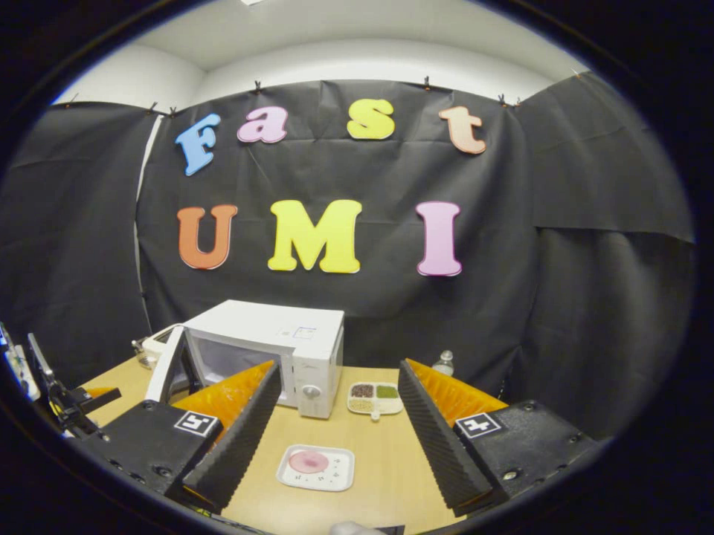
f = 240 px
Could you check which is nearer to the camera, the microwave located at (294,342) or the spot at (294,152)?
the microwave located at (294,342)
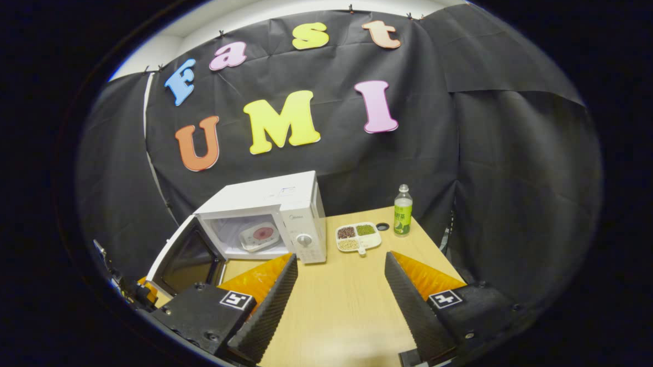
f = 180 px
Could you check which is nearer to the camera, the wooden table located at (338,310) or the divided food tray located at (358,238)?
the wooden table
